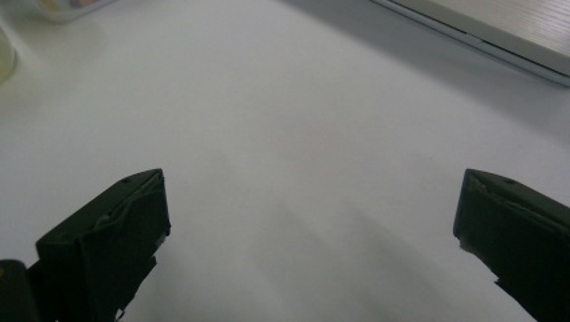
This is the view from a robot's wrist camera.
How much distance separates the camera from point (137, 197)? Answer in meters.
0.072m.
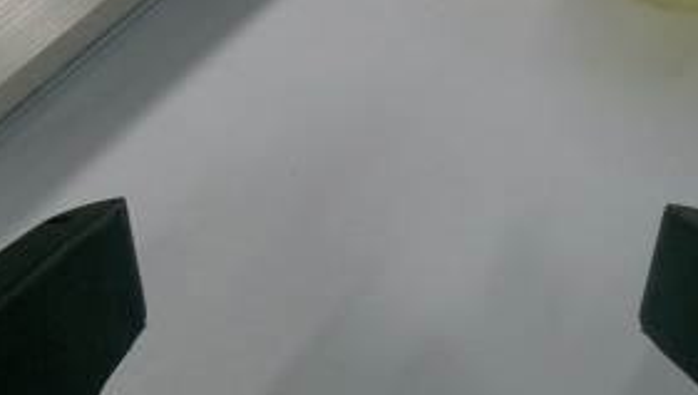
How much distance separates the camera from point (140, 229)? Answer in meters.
0.164m.
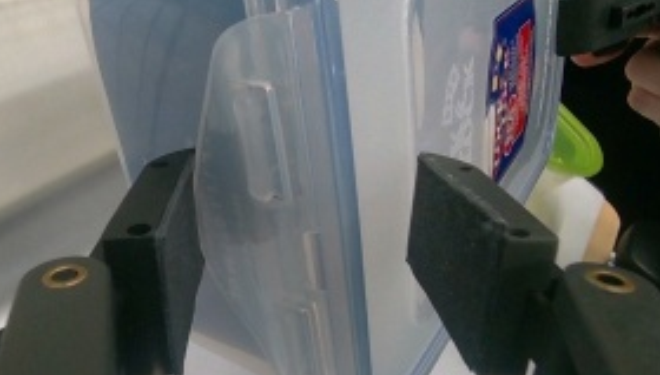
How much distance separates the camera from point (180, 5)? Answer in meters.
0.112m.
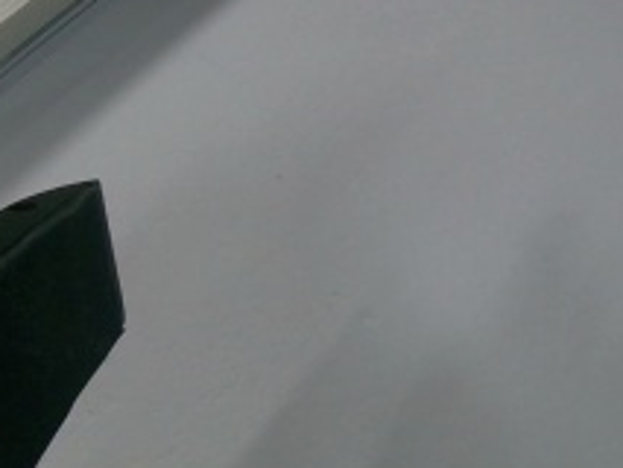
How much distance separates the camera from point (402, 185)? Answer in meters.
0.163m.
